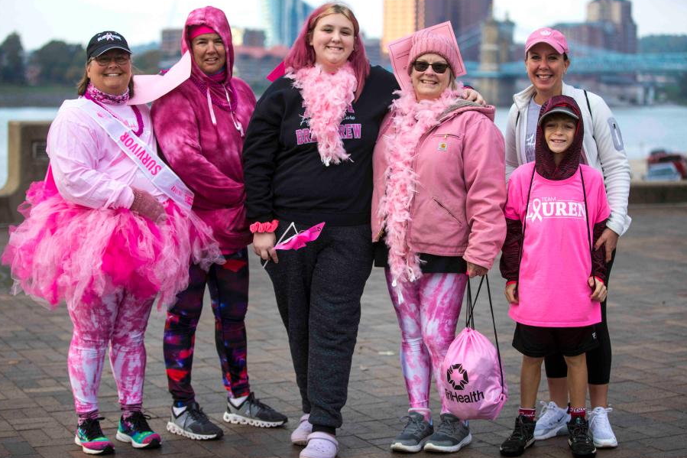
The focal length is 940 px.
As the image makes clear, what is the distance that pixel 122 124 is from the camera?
167 inches

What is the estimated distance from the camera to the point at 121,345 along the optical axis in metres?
4.40

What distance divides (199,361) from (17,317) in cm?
202

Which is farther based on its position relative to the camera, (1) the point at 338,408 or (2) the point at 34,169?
(2) the point at 34,169

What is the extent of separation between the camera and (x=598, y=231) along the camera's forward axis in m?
4.25

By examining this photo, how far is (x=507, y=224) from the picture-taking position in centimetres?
427

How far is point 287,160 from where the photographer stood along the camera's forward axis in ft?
14.3

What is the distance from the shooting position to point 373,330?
7.01 m

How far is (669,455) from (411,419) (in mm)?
1168

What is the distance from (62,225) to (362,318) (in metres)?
3.61

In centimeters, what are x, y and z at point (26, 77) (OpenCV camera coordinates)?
(-647, -309, 1929)

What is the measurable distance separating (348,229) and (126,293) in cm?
106

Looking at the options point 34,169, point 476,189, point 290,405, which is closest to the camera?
point 476,189

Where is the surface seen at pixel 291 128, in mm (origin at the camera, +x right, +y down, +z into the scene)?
(-237, -460, 4300)

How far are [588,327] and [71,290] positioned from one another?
90.4 inches

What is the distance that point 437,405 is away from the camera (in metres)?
5.11

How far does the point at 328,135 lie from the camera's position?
13.8 ft

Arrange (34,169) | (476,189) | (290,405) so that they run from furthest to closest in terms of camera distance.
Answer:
(34,169)
(290,405)
(476,189)

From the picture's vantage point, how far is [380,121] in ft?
14.4

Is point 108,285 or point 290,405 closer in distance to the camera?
point 108,285

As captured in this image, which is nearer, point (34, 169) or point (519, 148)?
point (519, 148)

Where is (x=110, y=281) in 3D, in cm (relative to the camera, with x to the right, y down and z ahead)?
(-103, 23, 415)

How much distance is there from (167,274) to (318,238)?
69 cm
